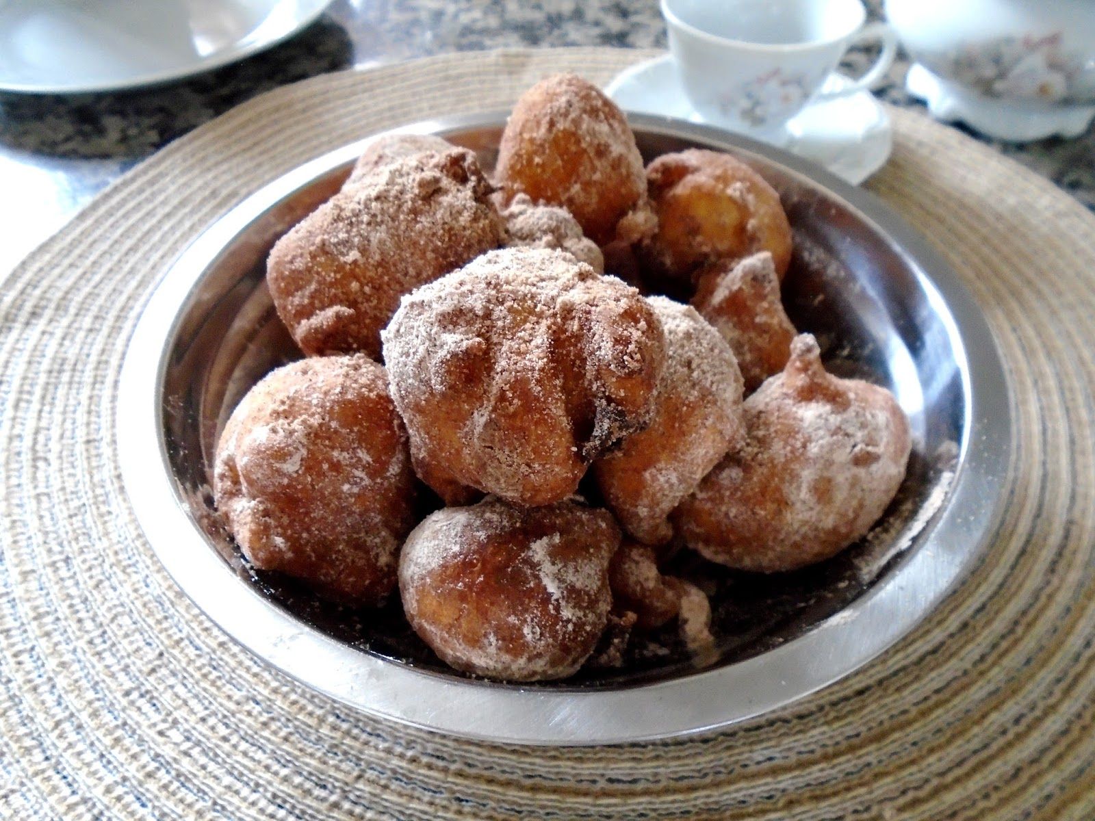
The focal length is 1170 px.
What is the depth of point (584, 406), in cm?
25.6
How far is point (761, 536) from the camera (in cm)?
28.9
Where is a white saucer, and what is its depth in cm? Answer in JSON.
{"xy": [806, 134], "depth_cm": 44.9}
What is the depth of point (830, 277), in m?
0.356
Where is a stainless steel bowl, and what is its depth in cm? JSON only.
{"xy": [755, 613], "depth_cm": 29.1}
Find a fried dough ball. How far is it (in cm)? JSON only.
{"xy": [523, 371], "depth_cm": 25.1}
